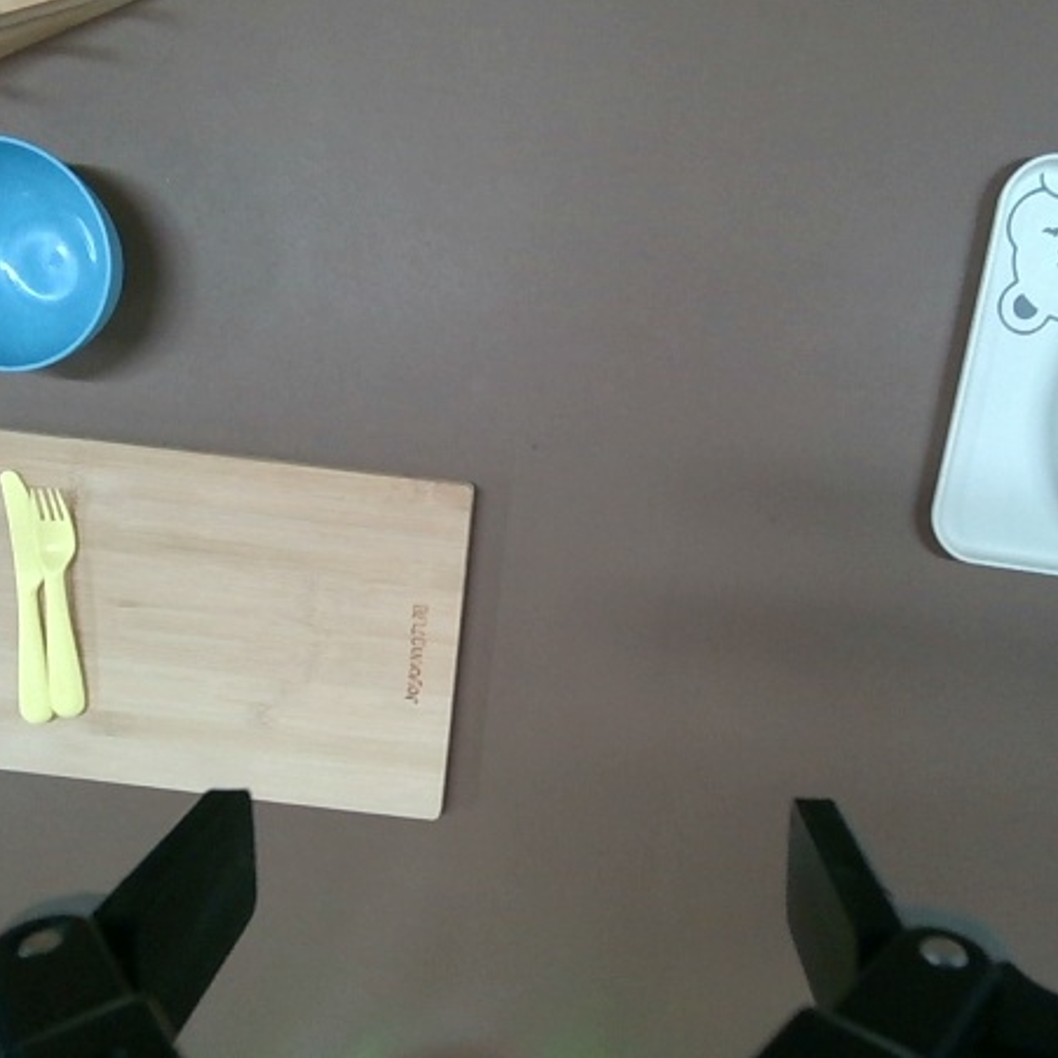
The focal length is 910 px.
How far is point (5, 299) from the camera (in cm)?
56.6
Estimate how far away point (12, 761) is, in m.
0.626
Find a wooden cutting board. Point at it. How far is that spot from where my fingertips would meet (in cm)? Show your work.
Where the fingertips would meet: pixel (522, 848), depth ≈ 16.4 cm
Wooden cutting board: pixel (268, 611), depth ≈ 60.7 cm
Forward = object depth − fingertip depth = 60.7 − 16.4 = 44.3 cm
Right of the fingertips ≈ -19.8 cm
Down from the fingertips ≈ 0.9 cm
Total distance = √(forward² + right² + down²) = √(44.3² + (-19.8)² + 0.9²) = 48.5 cm
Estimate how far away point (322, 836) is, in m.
0.647
